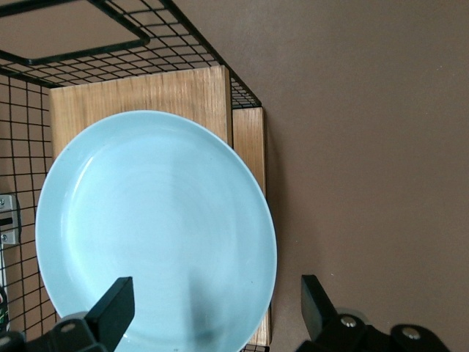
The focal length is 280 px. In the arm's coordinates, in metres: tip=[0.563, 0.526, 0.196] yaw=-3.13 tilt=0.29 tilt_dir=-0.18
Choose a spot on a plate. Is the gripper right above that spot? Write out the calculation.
Plate: pixel (149, 199)
Where the gripper would land: (230, 264)
Offset right in the picture ≈ -0.061 m
Offset up in the picture ≈ 0.042 m
Picture right, in the arm's axes = (cos(yaw), sin(yaw)) = (cos(-3.13), sin(-3.13)) = (-1.000, -0.012)
Picture up, in the arm's axes = (-sin(yaw), cos(yaw)) = (0.012, -1.000)
Move = offset right × picture right + offset up × picture up = -0.061 × (-1.000, -0.012) + 0.042 × (0.012, -1.000) = (0.062, -0.041) m
Goal = tip + move = (0.563, 0.526) + (0.062, -0.041) = (0.625, 0.485) m
Distance to move = √(0.062² + (-0.041)²) = 0.074 m
Lined up (within 0.02 m)? 0.074 ≥ 0.02, so no
